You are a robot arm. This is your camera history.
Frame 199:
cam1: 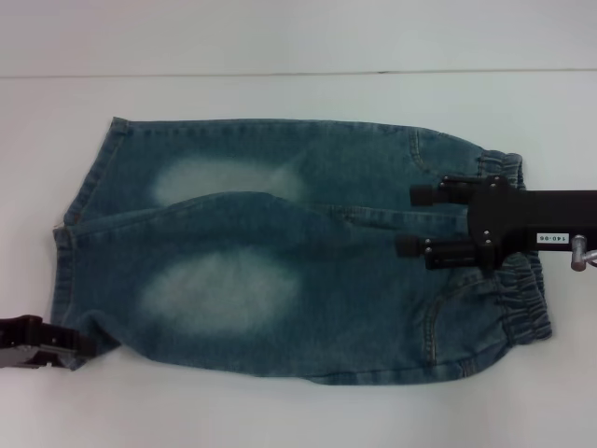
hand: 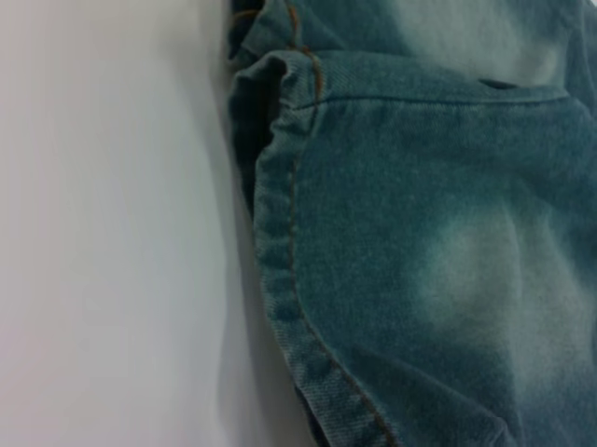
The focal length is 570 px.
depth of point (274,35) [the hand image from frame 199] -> 188 mm
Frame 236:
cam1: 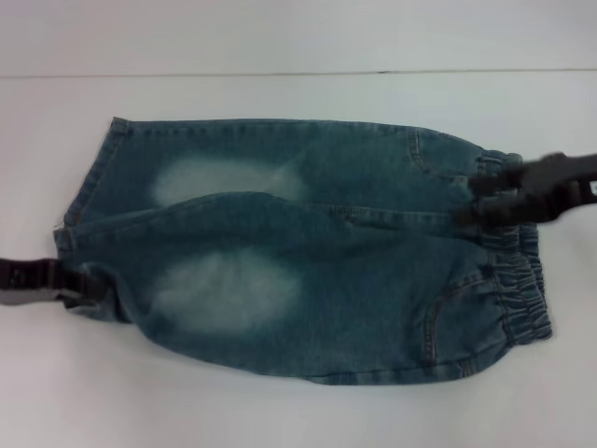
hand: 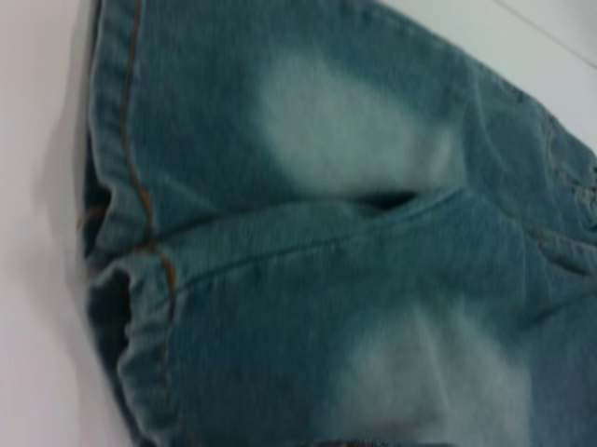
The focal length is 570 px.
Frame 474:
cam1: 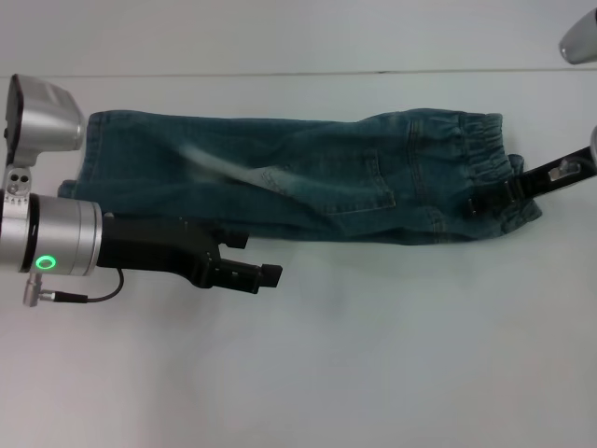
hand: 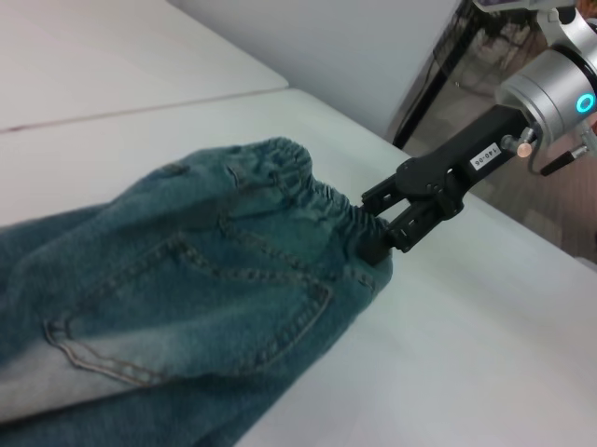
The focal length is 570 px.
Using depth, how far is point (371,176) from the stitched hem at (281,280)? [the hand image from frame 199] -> 65 mm
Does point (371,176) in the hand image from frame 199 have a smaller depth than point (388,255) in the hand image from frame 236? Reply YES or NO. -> YES
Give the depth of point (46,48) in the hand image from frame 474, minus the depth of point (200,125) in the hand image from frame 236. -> 309 mm
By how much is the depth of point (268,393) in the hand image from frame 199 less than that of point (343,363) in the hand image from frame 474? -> 179 mm
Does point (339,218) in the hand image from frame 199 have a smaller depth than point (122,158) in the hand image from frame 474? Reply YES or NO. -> YES
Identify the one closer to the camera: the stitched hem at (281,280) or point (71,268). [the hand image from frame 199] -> point (71,268)
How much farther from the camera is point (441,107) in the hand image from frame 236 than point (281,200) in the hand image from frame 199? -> 199 mm
